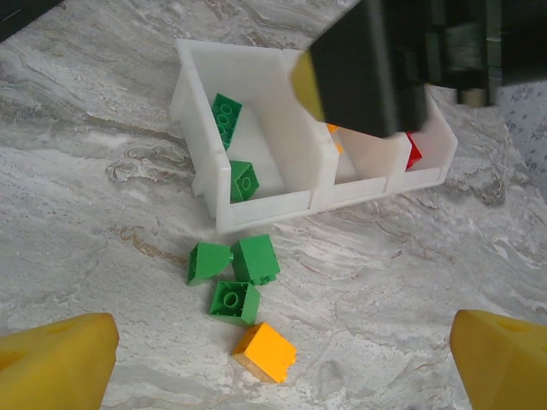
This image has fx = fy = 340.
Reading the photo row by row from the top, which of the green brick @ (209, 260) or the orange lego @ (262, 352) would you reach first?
the green brick

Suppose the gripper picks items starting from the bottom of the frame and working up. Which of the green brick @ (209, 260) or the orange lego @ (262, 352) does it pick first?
the orange lego

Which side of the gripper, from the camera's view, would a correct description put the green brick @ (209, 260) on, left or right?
left

